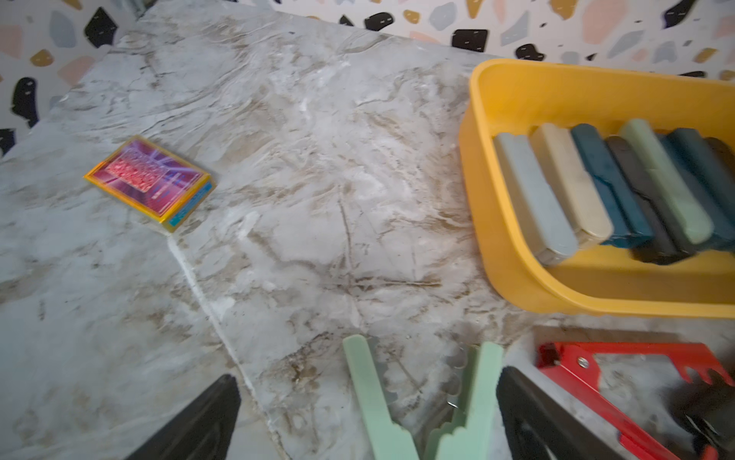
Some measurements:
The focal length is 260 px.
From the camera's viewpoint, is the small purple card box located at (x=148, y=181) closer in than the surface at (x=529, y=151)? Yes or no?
Yes
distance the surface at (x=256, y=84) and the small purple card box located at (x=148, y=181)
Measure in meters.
About 0.175 m apart.
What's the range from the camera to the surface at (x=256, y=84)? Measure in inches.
Somewhere near 12.9 in.
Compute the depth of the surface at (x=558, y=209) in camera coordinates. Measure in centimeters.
Estimated at 24.2 cm.
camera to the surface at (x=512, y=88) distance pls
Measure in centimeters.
I'd say 28.5 cm.
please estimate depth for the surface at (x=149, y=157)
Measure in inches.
Estimated at 9.5 in.
